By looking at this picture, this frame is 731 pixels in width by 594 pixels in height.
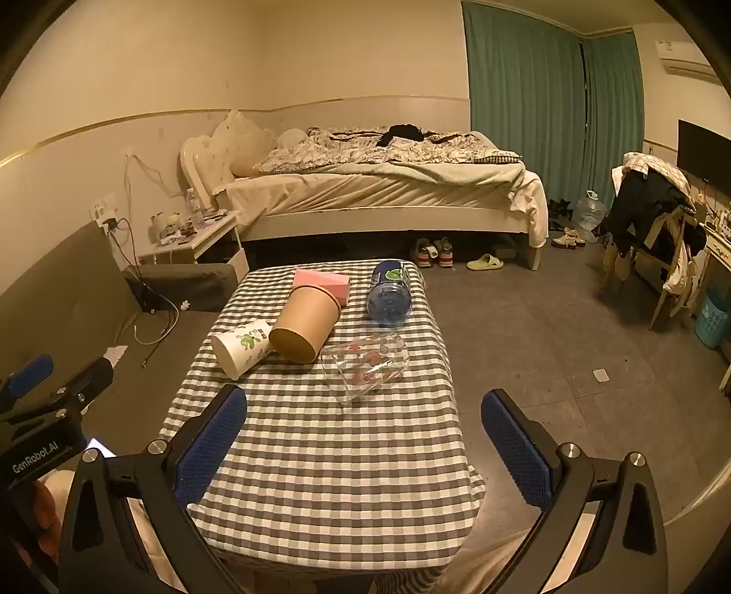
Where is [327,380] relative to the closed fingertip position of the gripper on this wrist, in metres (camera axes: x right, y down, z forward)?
(-0.052, 0.062, 0.240)

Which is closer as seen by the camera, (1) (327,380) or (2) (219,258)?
(1) (327,380)

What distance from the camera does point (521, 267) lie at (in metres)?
1.600

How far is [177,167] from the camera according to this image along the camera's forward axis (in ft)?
4.009

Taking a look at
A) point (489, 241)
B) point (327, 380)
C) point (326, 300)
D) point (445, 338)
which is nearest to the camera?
point (327, 380)

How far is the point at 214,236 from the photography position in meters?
1.190

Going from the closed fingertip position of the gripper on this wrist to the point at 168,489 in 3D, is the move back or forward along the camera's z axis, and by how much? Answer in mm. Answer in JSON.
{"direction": "back", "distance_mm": 81}

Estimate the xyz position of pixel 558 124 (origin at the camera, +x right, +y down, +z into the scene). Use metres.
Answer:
(2.197, -2.071, 2.112)

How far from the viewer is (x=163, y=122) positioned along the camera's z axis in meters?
1.014

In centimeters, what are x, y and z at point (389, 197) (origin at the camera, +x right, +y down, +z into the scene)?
(12.5, -57.7, 140.1)

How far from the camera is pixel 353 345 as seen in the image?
1.375 ft

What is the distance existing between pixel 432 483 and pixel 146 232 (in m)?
1.545

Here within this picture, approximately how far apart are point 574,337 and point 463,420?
741 mm

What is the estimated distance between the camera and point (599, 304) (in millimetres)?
1240

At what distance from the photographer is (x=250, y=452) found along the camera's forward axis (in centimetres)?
28.0

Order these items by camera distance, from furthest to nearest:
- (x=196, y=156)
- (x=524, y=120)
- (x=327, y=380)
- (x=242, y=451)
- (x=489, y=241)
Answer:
1. (x=524, y=120)
2. (x=489, y=241)
3. (x=196, y=156)
4. (x=327, y=380)
5. (x=242, y=451)

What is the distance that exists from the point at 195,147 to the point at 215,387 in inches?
63.39

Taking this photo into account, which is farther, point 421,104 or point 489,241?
point 421,104

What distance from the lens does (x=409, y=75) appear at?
2047 millimetres

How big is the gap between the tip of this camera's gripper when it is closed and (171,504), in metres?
0.099

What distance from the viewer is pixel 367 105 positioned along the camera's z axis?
7.469ft

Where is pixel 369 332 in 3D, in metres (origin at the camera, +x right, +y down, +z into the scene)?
(0.006, 0.040, 0.441)

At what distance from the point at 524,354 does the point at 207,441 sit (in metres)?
1.196

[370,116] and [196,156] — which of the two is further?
[370,116]

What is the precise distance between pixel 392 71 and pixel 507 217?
6.544 feet

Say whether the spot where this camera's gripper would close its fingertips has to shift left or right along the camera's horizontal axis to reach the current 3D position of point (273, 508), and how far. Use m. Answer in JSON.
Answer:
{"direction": "left", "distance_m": 0.095}

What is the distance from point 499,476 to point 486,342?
583mm
